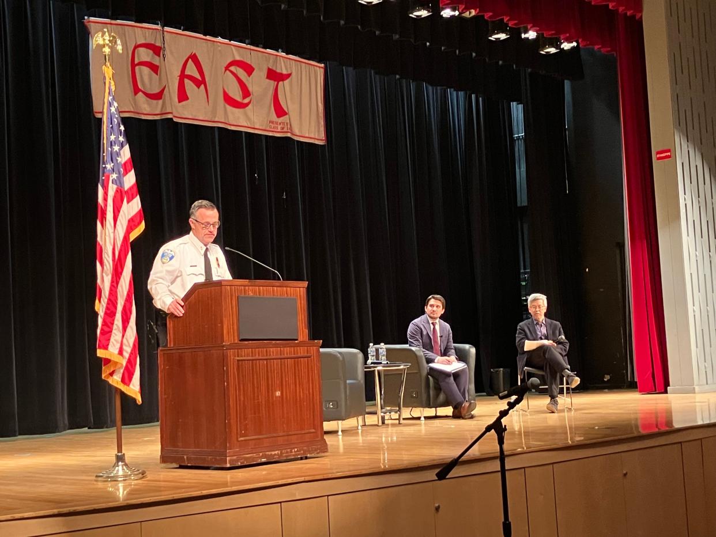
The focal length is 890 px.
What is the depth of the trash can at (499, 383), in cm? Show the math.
Edges: (497, 368), (497, 395)
True span ≈ 32.2 cm
Span in the image = 395 − 368 = 27 px
Depth = focal length × true span / span in the image = 890 × 32.2 / 27 = 1061.4 cm
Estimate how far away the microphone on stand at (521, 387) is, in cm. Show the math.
Edges: (499, 399), (539, 379)
True span ≈ 15.4 cm
Span in the image = √((539 − 499)² + (399 − 379)²) = 45 px
Depth = focal length × true span / span in the image = 890 × 15.4 / 45 = 304.6 cm
